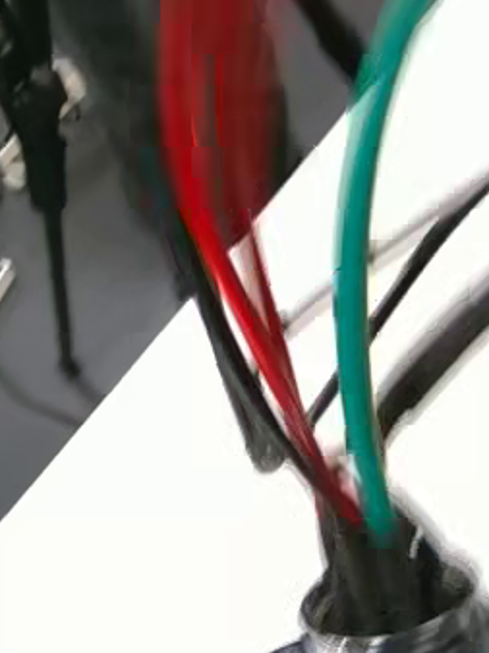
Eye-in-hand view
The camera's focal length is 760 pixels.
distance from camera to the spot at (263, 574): 35.9 cm
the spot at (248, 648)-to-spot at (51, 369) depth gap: 109.5 cm
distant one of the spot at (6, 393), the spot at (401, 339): The spot at (6, 393)
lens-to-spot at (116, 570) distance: 37.8 cm
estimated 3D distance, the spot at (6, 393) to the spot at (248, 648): 116.9 cm
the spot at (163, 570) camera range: 37.2 cm
